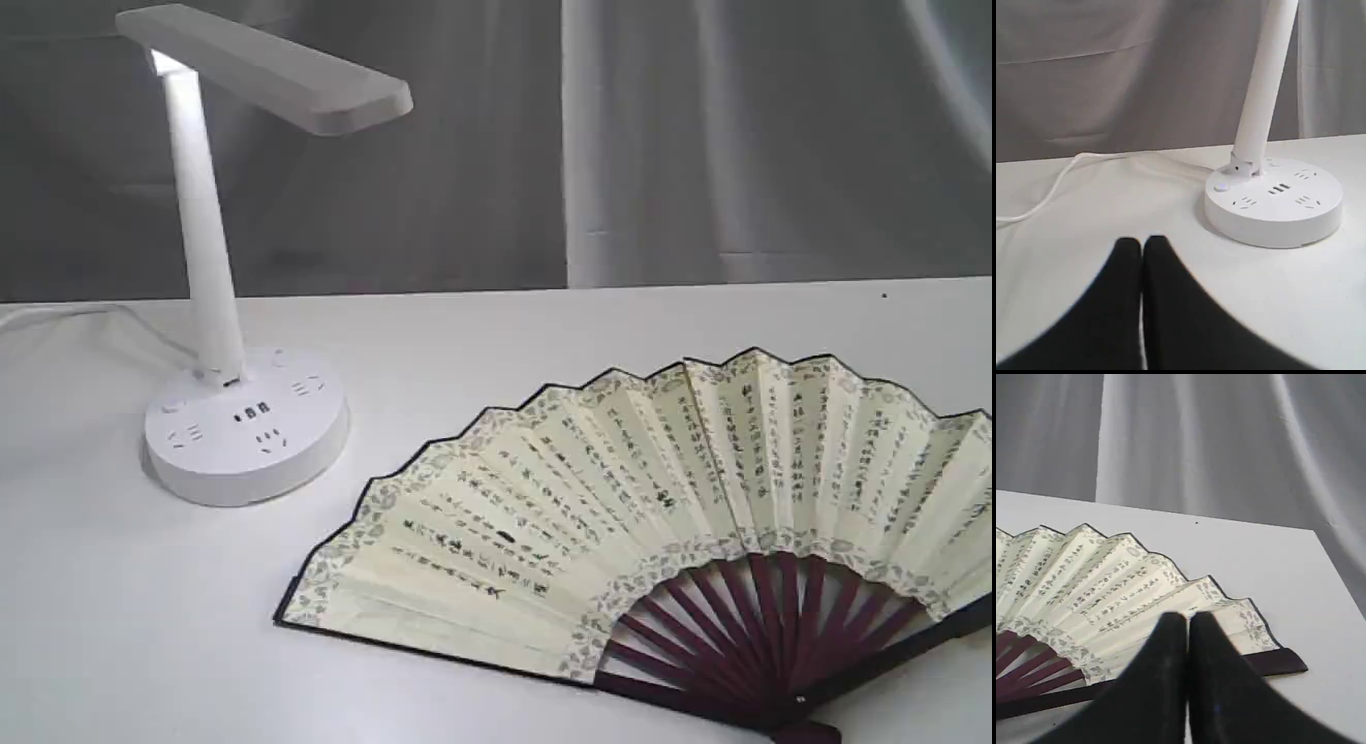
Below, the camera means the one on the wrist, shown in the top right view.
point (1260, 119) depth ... 49.9 cm
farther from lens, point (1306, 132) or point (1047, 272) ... point (1306, 132)
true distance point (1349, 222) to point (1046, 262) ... 32.0 cm
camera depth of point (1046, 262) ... 47.0 cm
